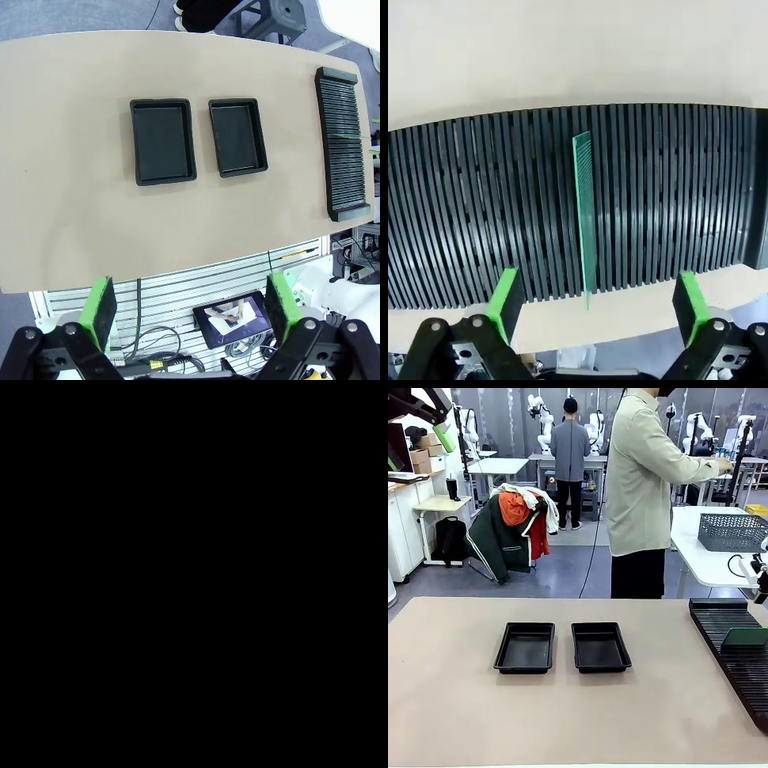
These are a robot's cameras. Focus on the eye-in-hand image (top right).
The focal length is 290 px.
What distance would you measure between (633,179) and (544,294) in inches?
5.42

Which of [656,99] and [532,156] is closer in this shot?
[532,156]

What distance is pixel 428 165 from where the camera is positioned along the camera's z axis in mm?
218

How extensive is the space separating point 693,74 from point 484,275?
0.28m

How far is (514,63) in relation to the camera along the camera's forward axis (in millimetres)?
229

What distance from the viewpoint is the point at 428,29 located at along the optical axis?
0.679ft

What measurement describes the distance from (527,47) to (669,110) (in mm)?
138

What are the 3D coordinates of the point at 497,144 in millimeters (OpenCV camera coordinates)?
(-66, -37, 223)

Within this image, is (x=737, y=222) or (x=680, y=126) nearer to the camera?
(x=680, y=126)

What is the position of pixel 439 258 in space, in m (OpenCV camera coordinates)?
(-0.129, 0.062, 0.237)

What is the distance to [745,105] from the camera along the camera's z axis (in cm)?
26.8

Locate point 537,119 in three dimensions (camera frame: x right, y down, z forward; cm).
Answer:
(-3.2, -5.7, 22.3)

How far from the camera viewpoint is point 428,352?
8.1cm

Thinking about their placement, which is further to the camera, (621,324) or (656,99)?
(621,324)

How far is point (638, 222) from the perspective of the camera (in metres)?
0.26

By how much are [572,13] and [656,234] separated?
22.3 centimetres

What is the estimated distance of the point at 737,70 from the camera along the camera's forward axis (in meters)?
0.26

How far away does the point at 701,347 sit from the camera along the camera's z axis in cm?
8.5

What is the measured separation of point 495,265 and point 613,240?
0.370 feet

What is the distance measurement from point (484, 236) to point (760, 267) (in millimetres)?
294

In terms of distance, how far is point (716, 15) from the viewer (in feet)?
0.78
